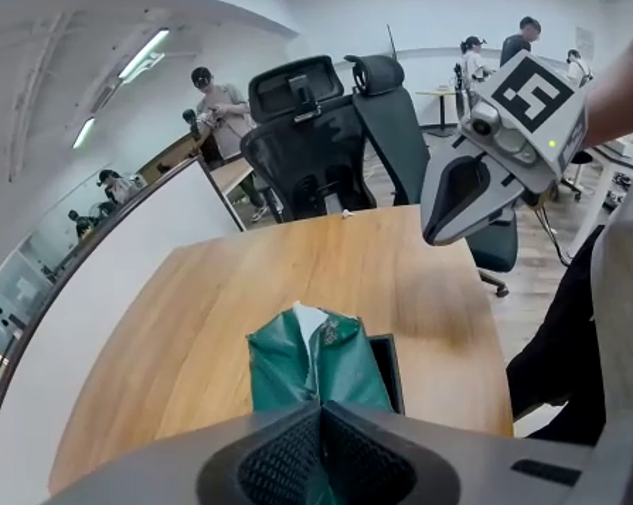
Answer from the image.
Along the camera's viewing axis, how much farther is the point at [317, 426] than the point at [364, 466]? About 2.5 centimetres
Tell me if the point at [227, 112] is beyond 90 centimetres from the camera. Yes
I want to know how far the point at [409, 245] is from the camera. About 41.0 centimetres
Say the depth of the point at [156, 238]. About 76.4 centimetres
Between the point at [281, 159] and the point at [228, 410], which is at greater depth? The point at [281, 159]
